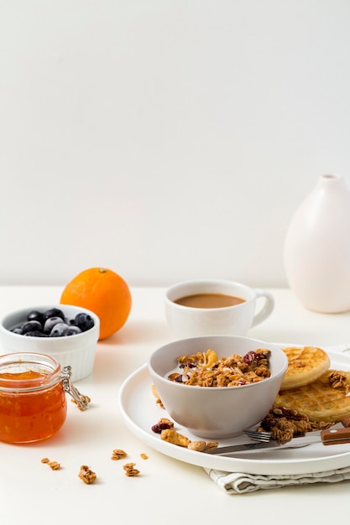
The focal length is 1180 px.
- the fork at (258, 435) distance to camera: 3.6 ft
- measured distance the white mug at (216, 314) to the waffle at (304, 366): 0.6 ft
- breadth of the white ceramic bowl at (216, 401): 0.4 ft
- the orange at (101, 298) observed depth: 4.6 ft
